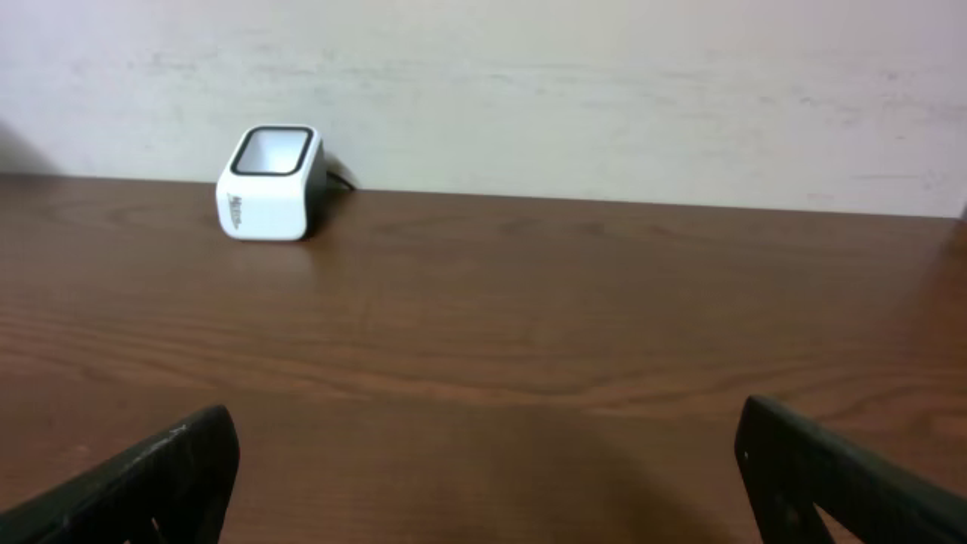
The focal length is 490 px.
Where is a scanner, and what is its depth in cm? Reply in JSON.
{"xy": [274, 186], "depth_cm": 47.1}
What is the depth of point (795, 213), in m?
0.586
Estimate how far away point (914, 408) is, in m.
0.323
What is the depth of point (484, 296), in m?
0.422
